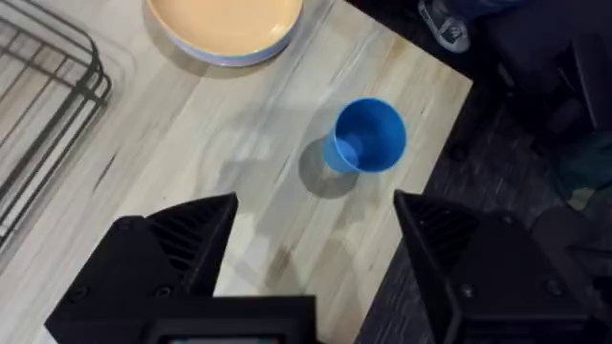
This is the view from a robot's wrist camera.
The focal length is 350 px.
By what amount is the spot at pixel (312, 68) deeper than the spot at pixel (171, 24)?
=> Approx. 7.1 centimetres
